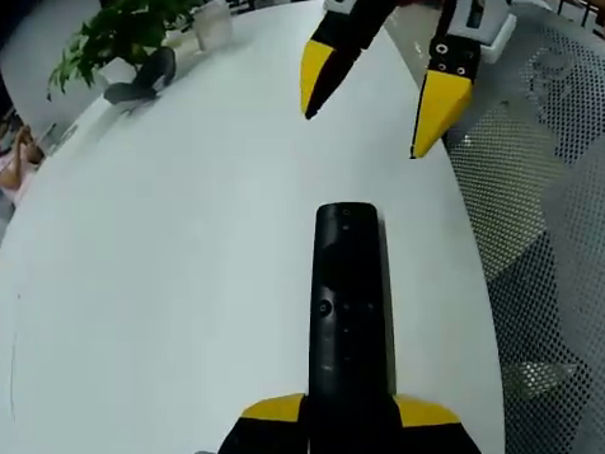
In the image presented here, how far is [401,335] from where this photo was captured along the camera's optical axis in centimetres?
13.2

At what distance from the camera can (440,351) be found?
121 millimetres

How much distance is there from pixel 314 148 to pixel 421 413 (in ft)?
0.69

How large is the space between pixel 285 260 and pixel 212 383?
9.1 cm

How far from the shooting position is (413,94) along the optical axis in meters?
0.27

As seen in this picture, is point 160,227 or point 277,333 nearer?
point 277,333

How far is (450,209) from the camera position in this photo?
17.1 centimetres

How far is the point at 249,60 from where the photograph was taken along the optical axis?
0.42m

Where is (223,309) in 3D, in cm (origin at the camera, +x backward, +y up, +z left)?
(-16.1, -5.1, 5.2)

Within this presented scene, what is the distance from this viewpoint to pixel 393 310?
14.0cm

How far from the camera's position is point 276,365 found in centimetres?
13.6

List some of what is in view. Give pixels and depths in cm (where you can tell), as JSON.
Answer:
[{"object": "black remote control", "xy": [350, 330], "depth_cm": 11.8}, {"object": "green plant", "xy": [123, 32]}, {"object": "big white table", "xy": [162, 265], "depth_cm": 19.2}]

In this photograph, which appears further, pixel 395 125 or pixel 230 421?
pixel 395 125

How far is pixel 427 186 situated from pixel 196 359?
0.20m

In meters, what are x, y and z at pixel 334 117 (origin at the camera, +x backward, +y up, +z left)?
(-0.253, 0.110, -0.028)

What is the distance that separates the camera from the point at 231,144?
0.849 ft

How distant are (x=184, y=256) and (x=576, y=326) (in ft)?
0.89

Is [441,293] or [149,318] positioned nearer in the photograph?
[441,293]
